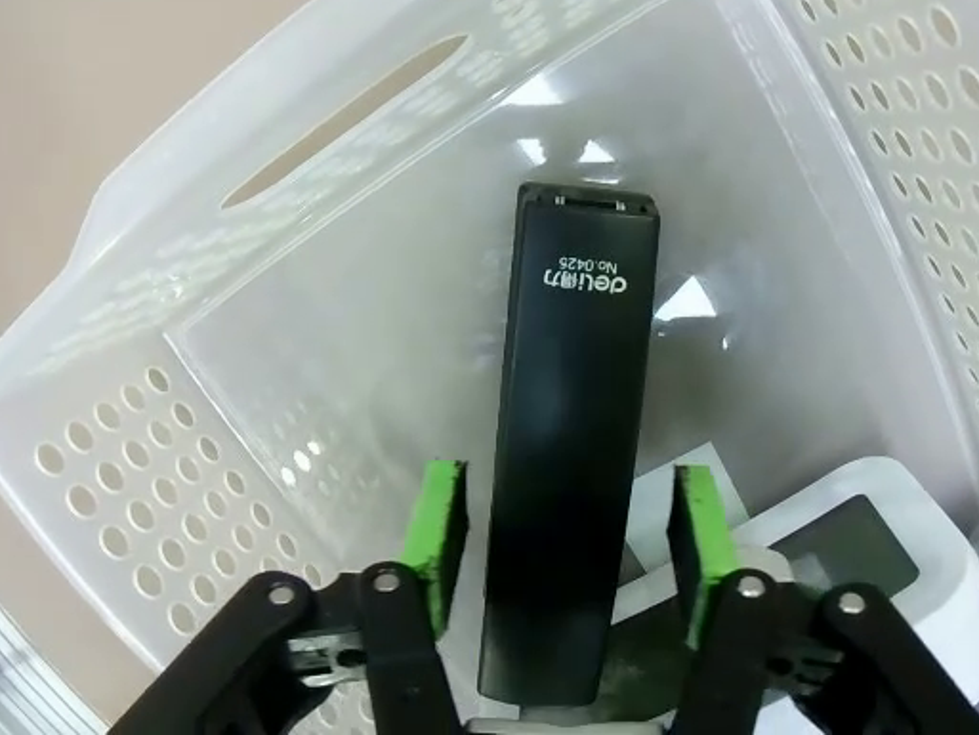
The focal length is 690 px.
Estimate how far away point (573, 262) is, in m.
0.139
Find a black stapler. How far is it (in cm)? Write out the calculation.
Position in the image: (563, 428)
Opposite edges: (497, 440), (636, 453)
Size in pixels = √((636 − 497)² + (453 − 440)²) = 140 px
Real size ≈ 3.0 cm
Depth = focal length × real size ÷ size in pixels = 690 × 3.0 ÷ 140 = 14.8 cm
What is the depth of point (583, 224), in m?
0.138
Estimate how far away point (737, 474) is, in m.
0.186
